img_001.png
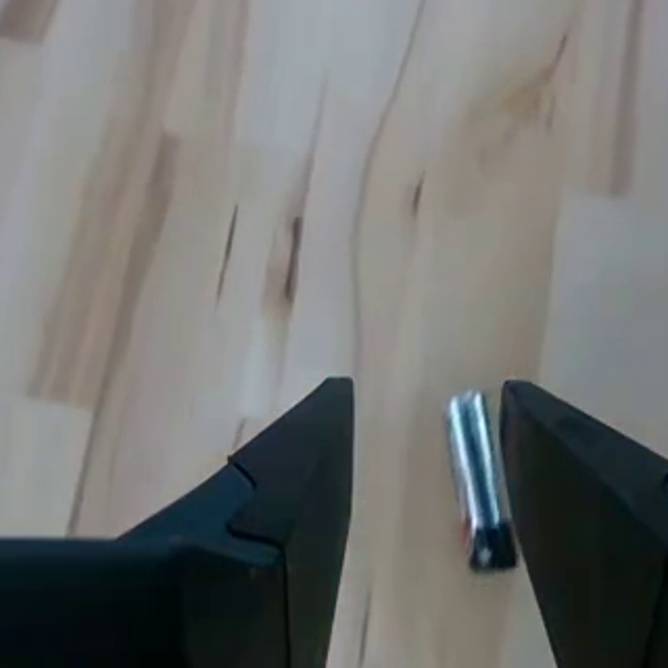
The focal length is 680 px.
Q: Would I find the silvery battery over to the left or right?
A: right
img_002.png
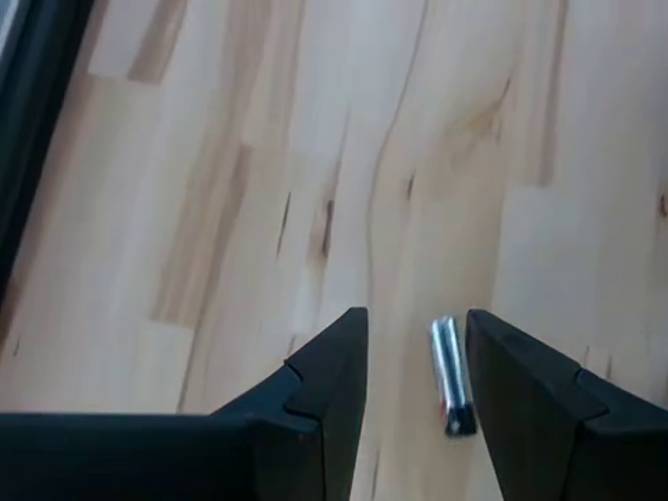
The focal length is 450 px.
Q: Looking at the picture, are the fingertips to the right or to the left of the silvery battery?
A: left
